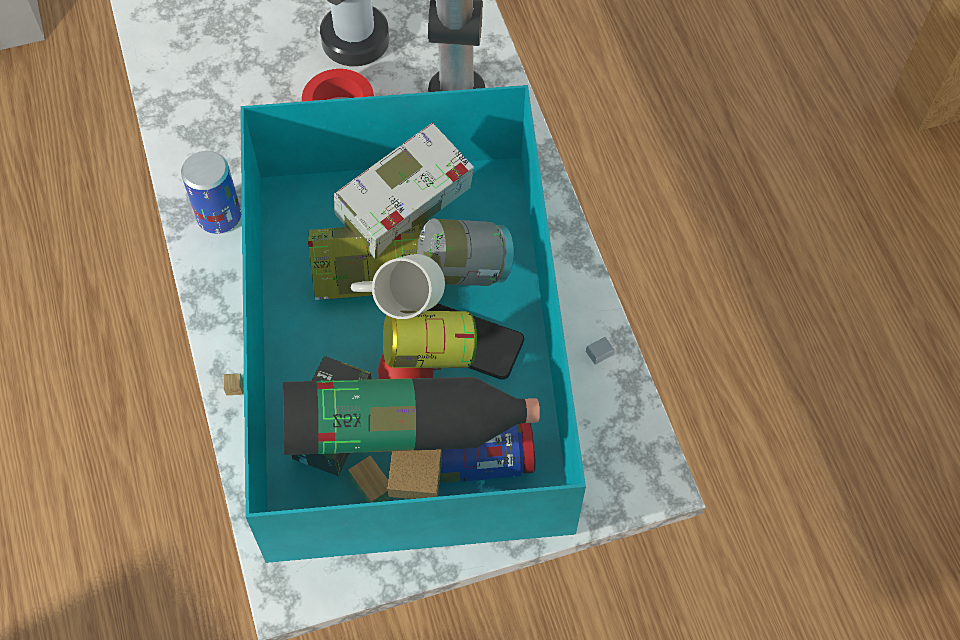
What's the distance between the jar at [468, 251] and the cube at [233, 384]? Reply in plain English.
Close to 0.37 m.
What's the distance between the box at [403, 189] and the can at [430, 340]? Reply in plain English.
Close to 0.23 m.
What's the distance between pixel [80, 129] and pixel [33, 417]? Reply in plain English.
Close to 0.71 m.
